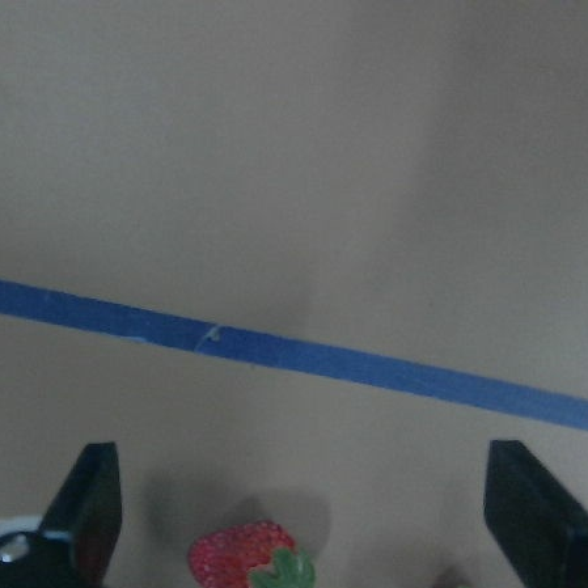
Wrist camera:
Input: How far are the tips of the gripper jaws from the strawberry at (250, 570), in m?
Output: 0.035
